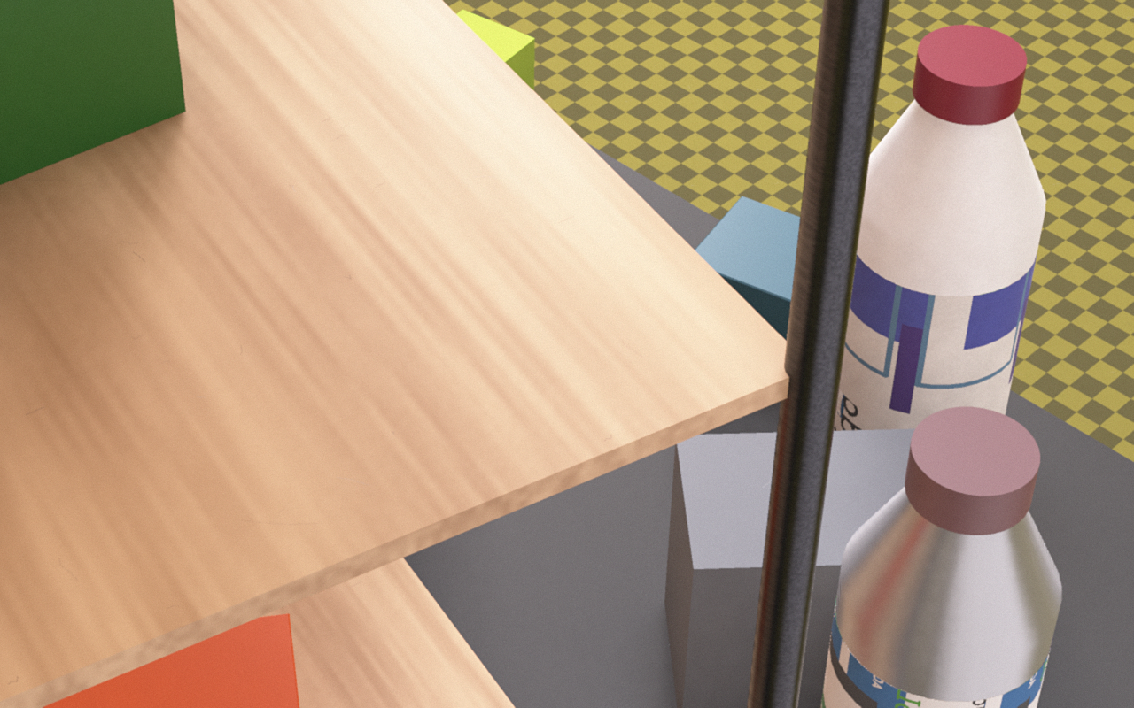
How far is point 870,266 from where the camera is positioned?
661 mm

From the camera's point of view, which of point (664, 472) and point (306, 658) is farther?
point (664, 472)

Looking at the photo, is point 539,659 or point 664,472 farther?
point 664,472

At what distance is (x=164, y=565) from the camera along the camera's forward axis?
394 millimetres

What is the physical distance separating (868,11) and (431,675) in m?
0.332

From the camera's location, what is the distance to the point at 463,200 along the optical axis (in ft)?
1.548

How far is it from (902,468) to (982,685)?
0.099 m

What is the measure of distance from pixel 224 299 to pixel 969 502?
0.182m

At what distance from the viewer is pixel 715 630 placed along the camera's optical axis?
0.621 meters

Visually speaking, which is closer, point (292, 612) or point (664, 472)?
point (292, 612)

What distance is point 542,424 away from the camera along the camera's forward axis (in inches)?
16.61

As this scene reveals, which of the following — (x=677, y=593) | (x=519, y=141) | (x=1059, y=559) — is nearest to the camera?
(x=519, y=141)

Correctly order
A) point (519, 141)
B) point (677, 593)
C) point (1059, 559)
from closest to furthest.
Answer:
point (519, 141) → point (677, 593) → point (1059, 559)

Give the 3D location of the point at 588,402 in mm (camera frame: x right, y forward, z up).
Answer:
(4, 427, -9)

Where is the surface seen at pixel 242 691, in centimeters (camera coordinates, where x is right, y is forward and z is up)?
(-8.1, 57.2, -8.5)

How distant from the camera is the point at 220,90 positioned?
0.499 m

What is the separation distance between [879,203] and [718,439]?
81mm

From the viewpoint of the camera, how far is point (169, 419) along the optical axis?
42.1cm

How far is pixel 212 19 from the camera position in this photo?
20.48 inches

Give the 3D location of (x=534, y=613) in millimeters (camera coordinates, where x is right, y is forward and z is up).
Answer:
(-10, 685, -78)

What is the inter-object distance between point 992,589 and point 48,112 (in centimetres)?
24.2

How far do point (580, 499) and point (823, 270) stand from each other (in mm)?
318

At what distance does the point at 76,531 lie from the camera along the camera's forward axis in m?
0.400
